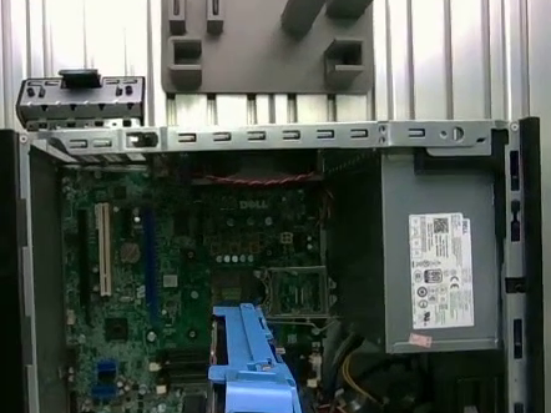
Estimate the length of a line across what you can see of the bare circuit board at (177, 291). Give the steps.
Physical size ≈ 24.5 cm
Opposite edges: (66, 296), (329, 285)
Size in pixels = √((329 - 66)² + (296 - 285)²) = 263 px
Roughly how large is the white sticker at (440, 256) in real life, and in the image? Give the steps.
Physical size ≈ 7.7 cm
Opposite edges: (439, 213), (443, 327)
Size in pixels = √((443 - 439)² + (327 - 213)²) = 114 px
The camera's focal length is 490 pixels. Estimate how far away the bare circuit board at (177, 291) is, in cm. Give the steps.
Distance = focal length × physical size / size in pixels = 490 × 24.5 / 263 = 45.6 cm
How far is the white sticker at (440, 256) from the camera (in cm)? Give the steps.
Distance = focal length × physical size / size in pixels = 490 × 7.7 / 114 = 33.1 cm
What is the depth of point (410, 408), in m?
0.477
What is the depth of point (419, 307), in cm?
33.2
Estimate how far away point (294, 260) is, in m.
0.469
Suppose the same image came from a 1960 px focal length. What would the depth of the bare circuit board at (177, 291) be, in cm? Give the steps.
Distance = focal length × physical size / size in pixels = 1960 × 24.5 / 263 = 182.6 cm
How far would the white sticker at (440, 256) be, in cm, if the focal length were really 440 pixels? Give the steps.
Distance = focal length × physical size / size in pixels = 440 × 7.7 / 114 = 29.7 cm
